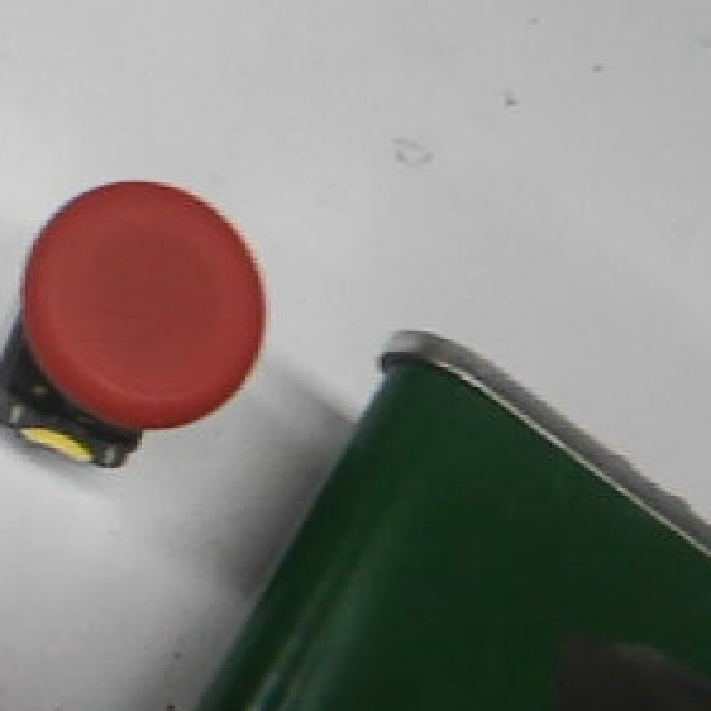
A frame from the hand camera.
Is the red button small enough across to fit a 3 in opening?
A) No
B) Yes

B) Yes

